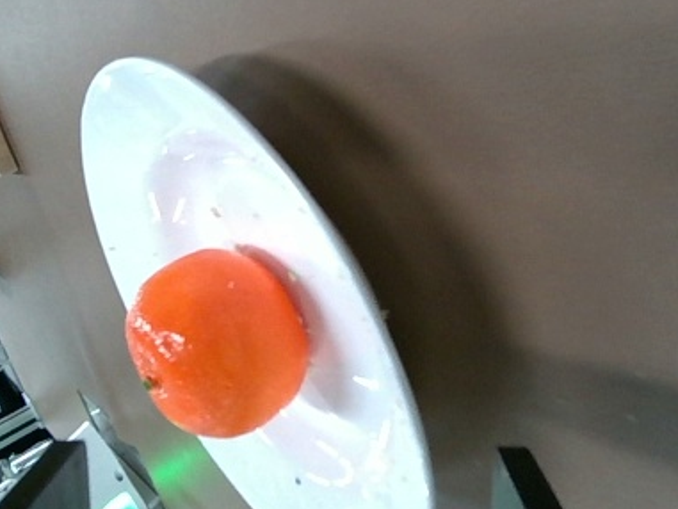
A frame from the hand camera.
<question>The orange at <214, 326> and the plate at <182, 178>: distance (cm)? Round it.</question>
<answer>8</answer>
<question>How far does the orange at <214, 326> lie from the point of view of this shot (cm)? Round it.</question>
<answer>24</answer>
<question>Jaw opening for the orange at <214, 326> (cm)? Round it.</question>
<answer>6</answer>
<question>How much distance separates the camera from the plate at <182, 178> (cm)? Round it.</question>
<answer>29</answer>
